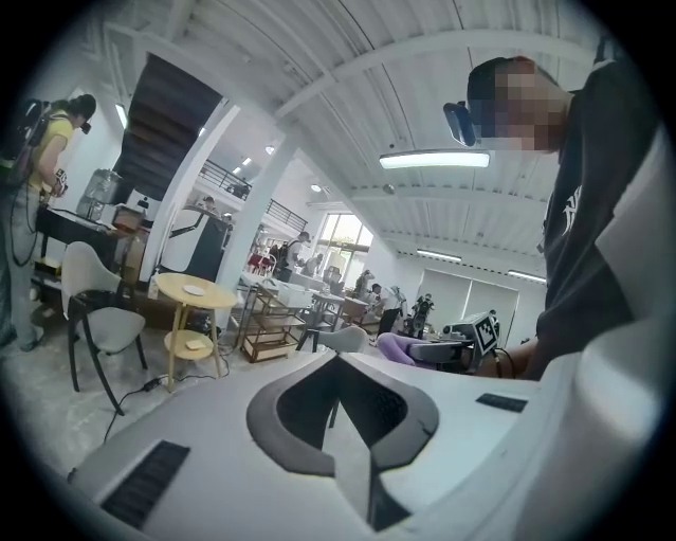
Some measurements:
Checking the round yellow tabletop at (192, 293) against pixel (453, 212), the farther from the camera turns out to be pixel (453, 212).
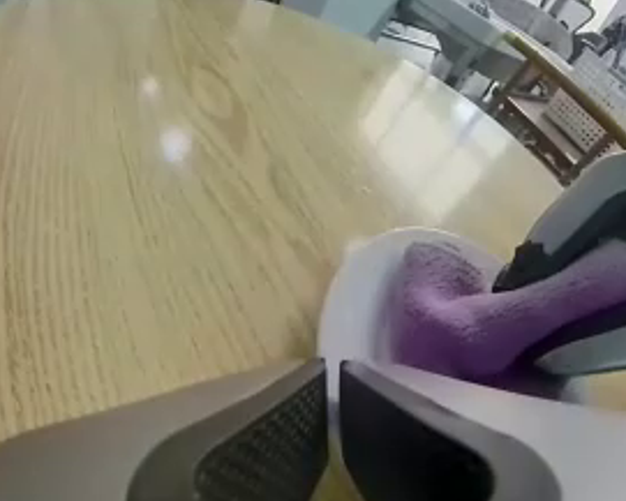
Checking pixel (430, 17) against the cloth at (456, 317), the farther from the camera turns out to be pixel (430, 17).
